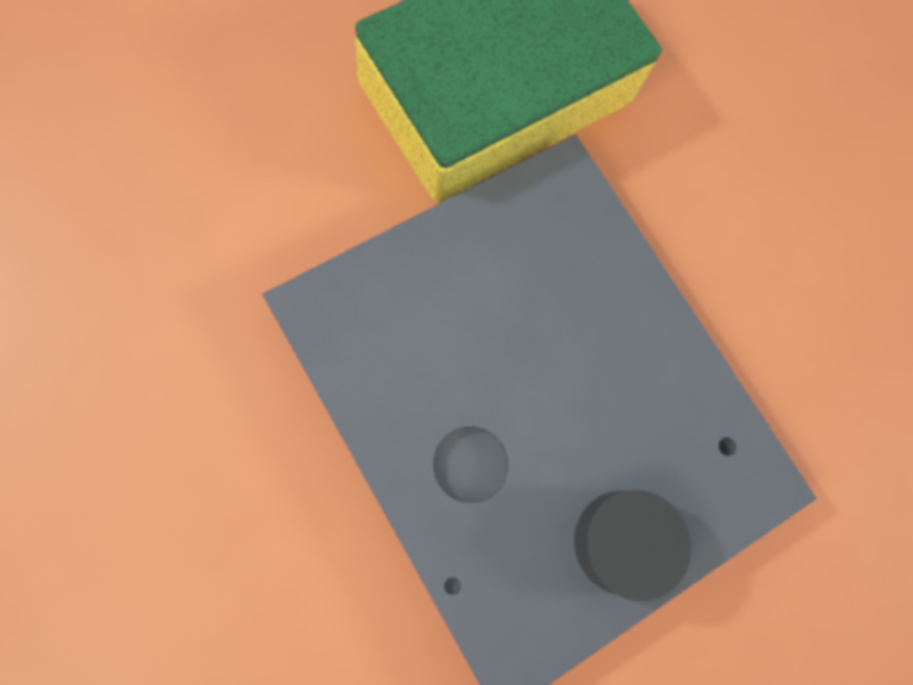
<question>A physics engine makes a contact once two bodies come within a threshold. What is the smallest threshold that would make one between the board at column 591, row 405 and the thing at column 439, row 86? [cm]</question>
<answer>roughly 0.4 cm</answer>
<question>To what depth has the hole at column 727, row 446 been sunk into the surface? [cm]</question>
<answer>roughly 0.8 cm</answer>
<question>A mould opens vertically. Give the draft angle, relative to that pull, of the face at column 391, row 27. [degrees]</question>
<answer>roughly 90 degrees</answer>
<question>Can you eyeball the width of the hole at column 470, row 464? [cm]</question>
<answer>roughly 2.7 cm</answer>
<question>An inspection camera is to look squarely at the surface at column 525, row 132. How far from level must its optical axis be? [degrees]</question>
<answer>roughly 1 degree</answer>
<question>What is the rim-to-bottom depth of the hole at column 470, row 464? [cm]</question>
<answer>roughly 0.5 cm</answer>
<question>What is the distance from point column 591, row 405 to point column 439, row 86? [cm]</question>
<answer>roughly 13.1 cm</answer>
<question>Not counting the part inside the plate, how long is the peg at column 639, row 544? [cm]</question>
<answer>roughly 1.7 cm</answer>
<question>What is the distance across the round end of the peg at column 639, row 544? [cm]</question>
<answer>roughly 3.6 cm</answer>
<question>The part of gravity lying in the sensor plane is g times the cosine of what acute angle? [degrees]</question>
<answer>roughly 76 degrees</answer>
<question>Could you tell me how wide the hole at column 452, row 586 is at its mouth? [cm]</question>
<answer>roughly 0.6 cm</answer>
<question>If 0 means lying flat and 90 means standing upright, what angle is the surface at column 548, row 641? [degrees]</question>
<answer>roughly 0 degrees</answer>
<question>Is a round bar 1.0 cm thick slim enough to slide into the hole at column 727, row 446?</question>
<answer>no</answer>
